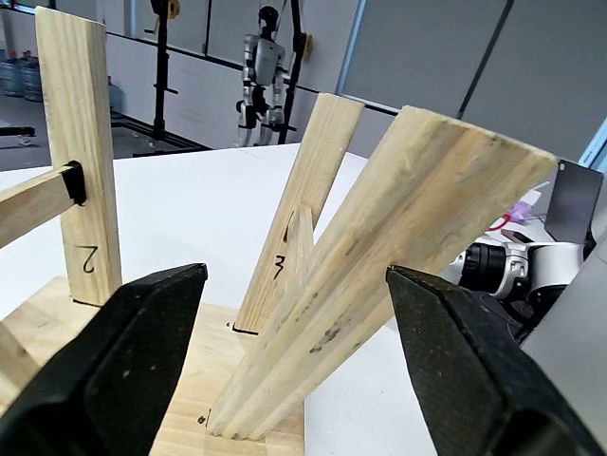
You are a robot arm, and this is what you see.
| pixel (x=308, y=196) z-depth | 20.7 centimetres |
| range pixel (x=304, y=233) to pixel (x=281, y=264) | 6.5 centimetres |
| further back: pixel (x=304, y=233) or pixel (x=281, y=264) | pixel (x=281, y=264) |
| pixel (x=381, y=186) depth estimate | 8.7 centimetres |
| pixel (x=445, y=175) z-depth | 8.3 centimetres |
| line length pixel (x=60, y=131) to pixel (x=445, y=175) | 19.2 centimetres |
